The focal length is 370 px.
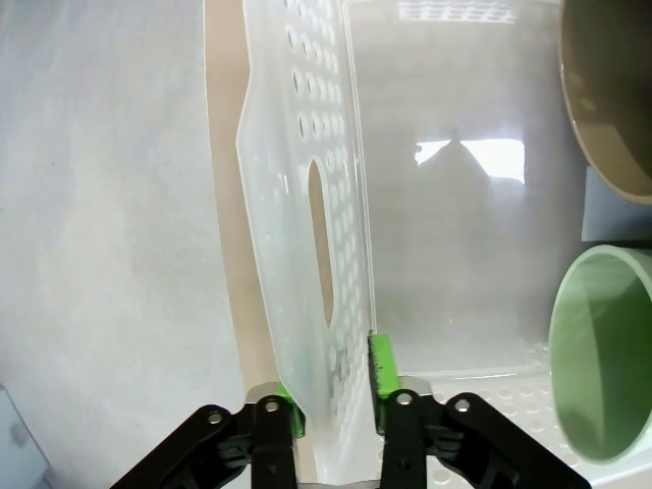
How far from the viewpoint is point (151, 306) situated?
0.652m

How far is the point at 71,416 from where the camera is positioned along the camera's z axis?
36.46 inches

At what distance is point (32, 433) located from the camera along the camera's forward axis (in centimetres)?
129.1

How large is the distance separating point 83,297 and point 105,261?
15.9 centimetres

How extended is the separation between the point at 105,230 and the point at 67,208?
0.154 metres

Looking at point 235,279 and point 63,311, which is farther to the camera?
point 63,311

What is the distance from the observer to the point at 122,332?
0.703m

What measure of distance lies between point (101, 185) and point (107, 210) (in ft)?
0.159

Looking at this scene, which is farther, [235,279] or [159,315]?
[159,315]

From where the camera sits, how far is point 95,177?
1.929 feet

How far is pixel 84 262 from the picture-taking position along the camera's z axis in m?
0.669

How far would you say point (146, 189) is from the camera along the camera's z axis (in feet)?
1.875

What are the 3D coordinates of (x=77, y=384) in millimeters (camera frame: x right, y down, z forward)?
(-705, 384, 835)

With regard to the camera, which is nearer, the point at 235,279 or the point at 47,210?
the point at 235,279

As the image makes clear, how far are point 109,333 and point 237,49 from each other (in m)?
0.775

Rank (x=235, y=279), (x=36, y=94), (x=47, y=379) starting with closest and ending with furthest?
(x=235, y=279) → (x=36, y=94) → (x=47, y=379)

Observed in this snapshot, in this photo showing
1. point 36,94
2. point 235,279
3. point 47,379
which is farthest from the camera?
point 47,379

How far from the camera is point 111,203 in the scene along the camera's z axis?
598 mm

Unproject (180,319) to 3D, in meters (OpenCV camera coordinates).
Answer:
(-0.270, 0.130, 0.645)

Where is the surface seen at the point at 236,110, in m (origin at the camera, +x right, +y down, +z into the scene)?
(-0.041, -0.064, 0.159)

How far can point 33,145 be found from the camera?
682 mm

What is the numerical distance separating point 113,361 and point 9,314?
554 mm

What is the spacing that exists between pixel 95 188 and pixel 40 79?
39.5 cm
